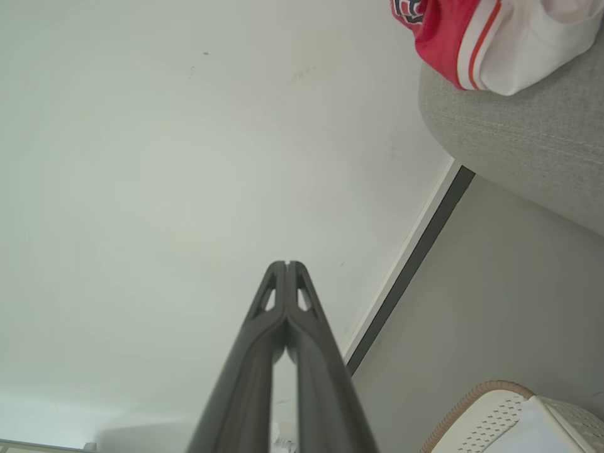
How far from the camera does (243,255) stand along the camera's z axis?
69.6 cm

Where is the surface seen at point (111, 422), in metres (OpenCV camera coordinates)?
(-0.614, 0.627, 0.888)

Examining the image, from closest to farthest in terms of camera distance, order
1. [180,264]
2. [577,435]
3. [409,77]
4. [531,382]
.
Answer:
1. [577,435]
2. [531,382]
3. [409,77]
4. [180,264]

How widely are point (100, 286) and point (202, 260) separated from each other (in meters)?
0.25

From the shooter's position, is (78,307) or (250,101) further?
(78,307)

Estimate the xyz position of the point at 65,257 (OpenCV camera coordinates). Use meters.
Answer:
(-0.519, 0.065, 0.633)

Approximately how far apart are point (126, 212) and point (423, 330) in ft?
2.33

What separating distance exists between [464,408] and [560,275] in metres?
0.26

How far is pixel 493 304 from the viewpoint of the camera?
56.5cm

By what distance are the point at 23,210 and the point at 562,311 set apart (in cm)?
97.1

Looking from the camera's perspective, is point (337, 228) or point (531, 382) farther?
point (337, 228)

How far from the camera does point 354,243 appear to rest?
72.4 cm

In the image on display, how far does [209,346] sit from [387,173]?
632 millimetres

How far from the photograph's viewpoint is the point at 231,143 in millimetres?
589

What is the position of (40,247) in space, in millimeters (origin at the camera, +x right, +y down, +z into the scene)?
(-560, 44, 616)

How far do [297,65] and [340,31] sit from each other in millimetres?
89

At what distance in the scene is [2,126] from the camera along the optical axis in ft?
1.68

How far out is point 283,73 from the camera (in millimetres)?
553

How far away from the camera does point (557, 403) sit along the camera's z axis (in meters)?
0.34

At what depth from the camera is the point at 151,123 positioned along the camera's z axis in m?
0.55

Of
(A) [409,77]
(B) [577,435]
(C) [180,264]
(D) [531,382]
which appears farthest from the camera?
(C) [180,264]

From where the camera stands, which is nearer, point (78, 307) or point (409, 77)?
point (409, 77)

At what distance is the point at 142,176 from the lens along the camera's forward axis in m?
0.59
